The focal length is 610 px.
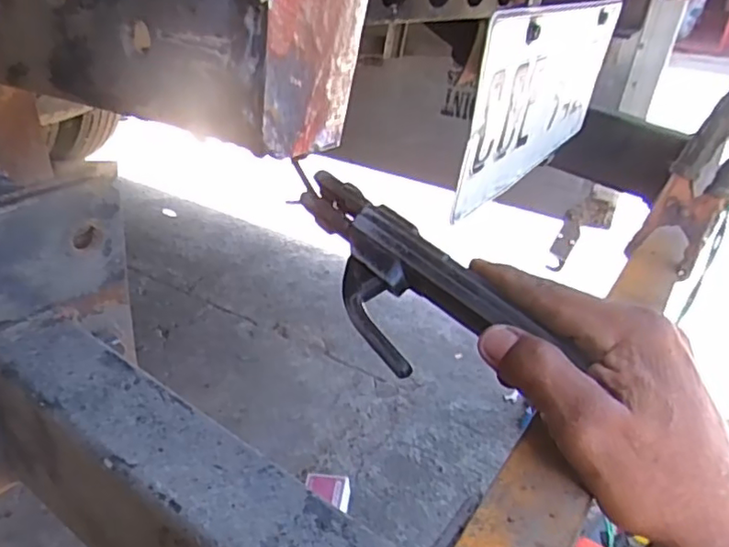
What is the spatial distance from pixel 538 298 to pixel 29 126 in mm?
303

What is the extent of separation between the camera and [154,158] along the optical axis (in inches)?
92.53

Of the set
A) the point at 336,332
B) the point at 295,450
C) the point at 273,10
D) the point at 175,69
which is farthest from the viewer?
the point at 336,332

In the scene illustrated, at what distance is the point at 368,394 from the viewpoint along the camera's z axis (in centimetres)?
139.2

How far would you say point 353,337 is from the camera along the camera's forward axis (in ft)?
5.203

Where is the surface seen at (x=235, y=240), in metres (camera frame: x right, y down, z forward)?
(-0.429, -0.105, 1.995)

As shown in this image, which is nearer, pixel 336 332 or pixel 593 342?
pixel 593 342

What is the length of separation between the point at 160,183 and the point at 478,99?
2.136 m

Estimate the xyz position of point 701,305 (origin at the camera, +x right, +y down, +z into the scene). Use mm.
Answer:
(797, 81, 1531)

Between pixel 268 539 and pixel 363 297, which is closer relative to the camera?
pixel 268 539

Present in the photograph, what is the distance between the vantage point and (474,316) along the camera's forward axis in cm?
30.2

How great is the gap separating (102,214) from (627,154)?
2.520 feet

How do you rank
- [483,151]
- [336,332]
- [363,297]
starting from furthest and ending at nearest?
[336,332] → [483,151] → [363,297]

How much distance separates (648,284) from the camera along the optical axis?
1.410 ft

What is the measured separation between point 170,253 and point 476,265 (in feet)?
5.493

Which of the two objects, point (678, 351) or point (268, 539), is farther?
point (678, 351)

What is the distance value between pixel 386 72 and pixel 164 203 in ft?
3.214

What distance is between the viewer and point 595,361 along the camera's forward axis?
268 mm

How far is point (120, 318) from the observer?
357 mm

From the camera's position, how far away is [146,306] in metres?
1.587

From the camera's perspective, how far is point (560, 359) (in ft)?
0.870

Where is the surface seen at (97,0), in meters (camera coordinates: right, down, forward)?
(-0.095, -0.097, 0.216)

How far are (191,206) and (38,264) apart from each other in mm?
1982
